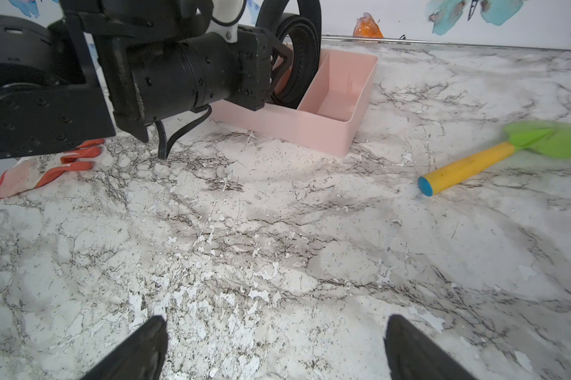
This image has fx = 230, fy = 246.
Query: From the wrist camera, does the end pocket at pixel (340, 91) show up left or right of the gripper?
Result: right
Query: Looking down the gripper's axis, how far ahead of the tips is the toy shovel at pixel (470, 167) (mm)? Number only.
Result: 191
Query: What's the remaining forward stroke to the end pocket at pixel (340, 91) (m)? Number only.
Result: 0.334
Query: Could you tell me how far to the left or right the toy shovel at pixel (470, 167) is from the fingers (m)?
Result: right by 0.231
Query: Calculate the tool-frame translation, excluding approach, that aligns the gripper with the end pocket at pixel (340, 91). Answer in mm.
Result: right by 109, up by 72
